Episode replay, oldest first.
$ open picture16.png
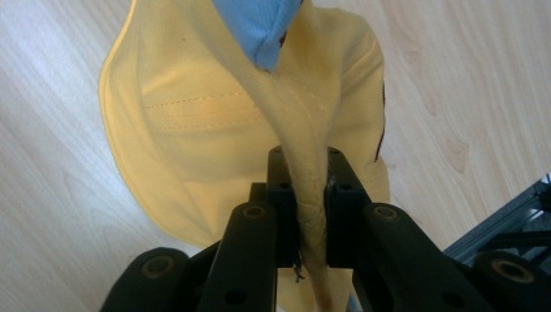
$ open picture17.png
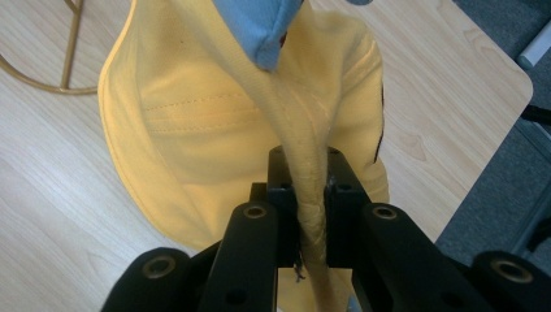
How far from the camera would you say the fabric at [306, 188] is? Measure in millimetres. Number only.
81
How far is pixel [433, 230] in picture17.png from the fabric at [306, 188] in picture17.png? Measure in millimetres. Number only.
278
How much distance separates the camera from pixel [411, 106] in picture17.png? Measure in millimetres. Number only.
316
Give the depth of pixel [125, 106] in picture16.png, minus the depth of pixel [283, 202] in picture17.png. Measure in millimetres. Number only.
110
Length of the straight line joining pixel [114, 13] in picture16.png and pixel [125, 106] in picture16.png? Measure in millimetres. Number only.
64
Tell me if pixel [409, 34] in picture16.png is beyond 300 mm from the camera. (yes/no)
No.
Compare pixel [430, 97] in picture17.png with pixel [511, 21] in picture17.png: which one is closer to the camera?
pixel [430, 97] in picture17.png
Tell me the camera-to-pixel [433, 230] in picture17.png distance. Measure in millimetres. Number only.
298
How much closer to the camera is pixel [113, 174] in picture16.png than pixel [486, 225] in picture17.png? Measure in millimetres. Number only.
806
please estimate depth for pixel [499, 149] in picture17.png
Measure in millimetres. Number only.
1066
